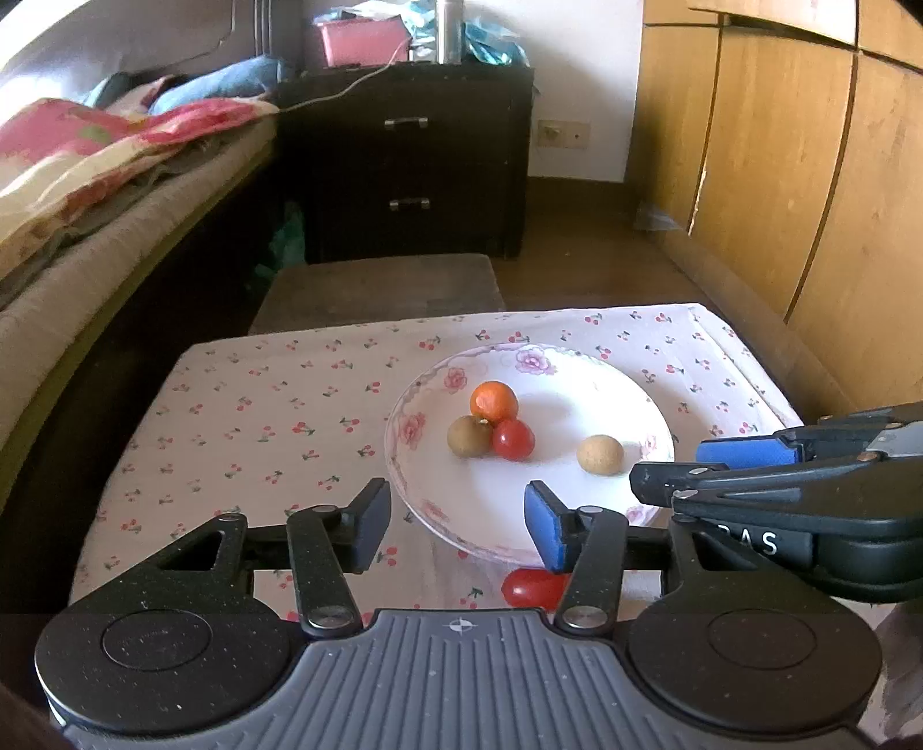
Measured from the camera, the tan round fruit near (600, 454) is 262 millimetres away.
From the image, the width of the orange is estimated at 32 millimetres.
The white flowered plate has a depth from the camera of 324 millimetres.
